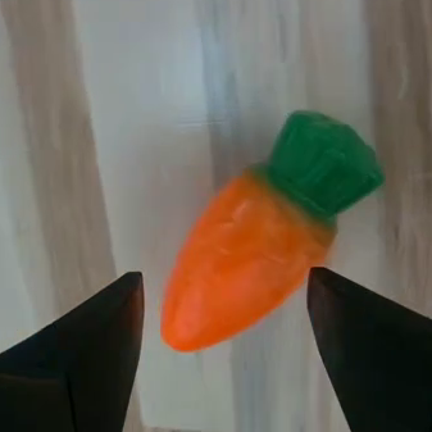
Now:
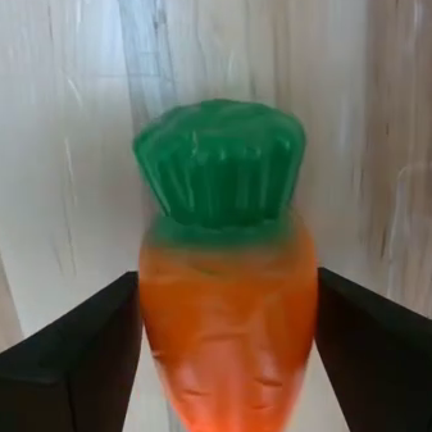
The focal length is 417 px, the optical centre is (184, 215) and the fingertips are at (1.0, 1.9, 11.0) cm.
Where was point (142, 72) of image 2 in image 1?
[218, 118]
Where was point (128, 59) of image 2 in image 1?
[209, 109]
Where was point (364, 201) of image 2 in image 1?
[379, 204]
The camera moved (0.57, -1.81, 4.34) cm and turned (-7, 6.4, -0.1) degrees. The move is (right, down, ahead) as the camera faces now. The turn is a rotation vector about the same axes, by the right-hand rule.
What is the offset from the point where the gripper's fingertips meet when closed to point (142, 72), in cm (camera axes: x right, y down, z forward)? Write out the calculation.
Same point in image 1: (218, 118)
Lens distortion: small
Corrected for the turn = (218, 118) rotated by (7, -6.4, 0.1) degrees = (172, 63)
Shift in x = 172 − 142 = 30 px
Pixels from centre = 172 − 184 = -12 px
Depth = (focal length × move right − pixels from centre × move ahead) / shift = (417 × 0.57 − (-12) × 4.34) / 30 = (237.69 − (-52.08)) / 30 = 289.77 / 30 = 9.7 cm
Right of the camera = (x − centre x) × depth / focal length = (142 − 184) × 9.7 / 417 = -1.0 cm
Down from the camera = (y − centre y) × depth / focal length = (72 − 215) × 9.7 / 417 = -3.3 cm
Offset = (right, down, depth) − fingertips = (-1.0, -3.3, 9.7) − (1.0, 1.9, 11.0) = (-2.0, -5.2, -1.3) cm
Would the fingertips close on that exact spot? no
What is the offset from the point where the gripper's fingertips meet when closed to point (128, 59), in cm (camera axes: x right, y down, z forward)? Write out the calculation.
Same point in image 1: (209, 109)
Lens distortion: small
Corrected for the turn = (209, 109) rotated by (7, -6.4, 0.1) degrees = (163, 53)
Shift in x = 163 − 128 = 35 px
Pixels from centre = 163 − 184 = -21 px
Depth = (focal length × move right − pixels from centre × move ahead) / shift = (417 × 0.57 − (-21) × 4.34) / 35 = (237.69 − (-91.14)) / 35 = 328.83 / 35 = 9.4 cm
Right of the camera = (x − centre x) × depth / focal length = (128 − 184) × 9.4 / 417 = -1.3 cm
Down from the camera = (y − centre y) × depth / focal length = (59 − 215) × 9.4 / 417 = -3.5 cm
Offset = (right, down, depth) − fingertips = (-1.3, -3.5, 9.4) − (1.0, 1.9, 11.0) = (-2.3, -5.4, -1.6) cm
Would the fingertips close on that exact spot? no
